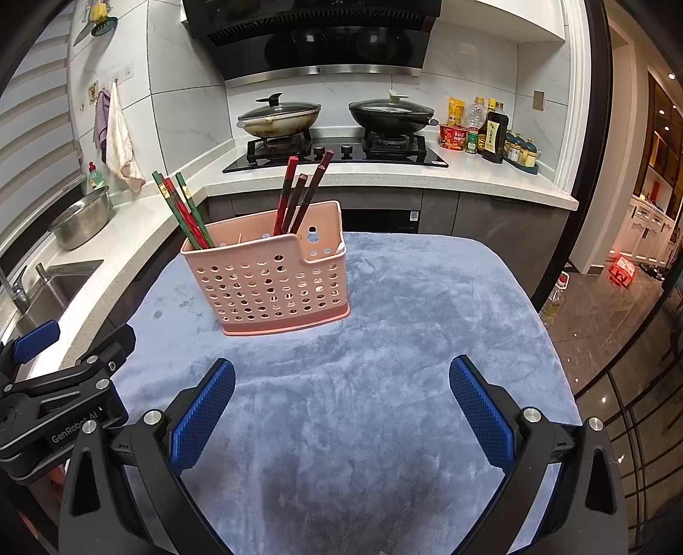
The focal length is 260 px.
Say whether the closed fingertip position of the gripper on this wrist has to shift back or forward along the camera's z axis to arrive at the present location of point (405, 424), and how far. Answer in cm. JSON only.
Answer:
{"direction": "forward", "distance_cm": 11.4}

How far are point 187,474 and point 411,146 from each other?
108.5 centimetres

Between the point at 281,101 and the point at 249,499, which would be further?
the point at 281,101

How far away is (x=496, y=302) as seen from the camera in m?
0.365

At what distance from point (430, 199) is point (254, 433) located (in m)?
0.757

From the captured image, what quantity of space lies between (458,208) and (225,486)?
0.877 metres

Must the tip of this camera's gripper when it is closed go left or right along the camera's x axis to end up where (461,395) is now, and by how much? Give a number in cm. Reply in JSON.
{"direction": "right", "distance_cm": 4.6}

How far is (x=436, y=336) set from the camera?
0.324m

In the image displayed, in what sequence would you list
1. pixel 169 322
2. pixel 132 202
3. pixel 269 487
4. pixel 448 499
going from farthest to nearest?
pixel 132 202
pixel 169 322
pixel 269 487
pixel 448 499

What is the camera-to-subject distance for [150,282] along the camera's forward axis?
0.499 meters

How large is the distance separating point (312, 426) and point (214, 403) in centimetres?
19.6

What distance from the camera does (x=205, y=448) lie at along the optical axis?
22.1cm

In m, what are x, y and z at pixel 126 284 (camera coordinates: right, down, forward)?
(-0.456, -0.005, 0.419)

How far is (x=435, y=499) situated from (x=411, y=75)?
4.468ft

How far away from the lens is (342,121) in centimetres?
108.3

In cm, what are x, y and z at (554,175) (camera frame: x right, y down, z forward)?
(87.2, -46.0, 75.8)

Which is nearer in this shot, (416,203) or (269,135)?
(416,203)

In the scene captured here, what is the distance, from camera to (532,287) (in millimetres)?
977

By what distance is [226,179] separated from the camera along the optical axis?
0.733 meters

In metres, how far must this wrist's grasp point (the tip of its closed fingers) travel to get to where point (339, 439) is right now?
0.159

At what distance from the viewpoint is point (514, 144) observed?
877 mm

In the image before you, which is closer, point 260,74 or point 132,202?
point 132,202

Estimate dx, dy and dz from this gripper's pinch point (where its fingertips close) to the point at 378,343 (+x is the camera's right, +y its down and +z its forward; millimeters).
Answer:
(43, 34, 193)

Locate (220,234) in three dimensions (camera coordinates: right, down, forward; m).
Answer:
(-0.157, -0.068, 0.308)

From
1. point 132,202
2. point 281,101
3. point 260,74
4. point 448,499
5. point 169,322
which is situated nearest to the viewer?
point 448,499

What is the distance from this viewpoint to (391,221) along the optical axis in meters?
0.815

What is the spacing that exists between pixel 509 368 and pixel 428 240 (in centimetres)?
31.0
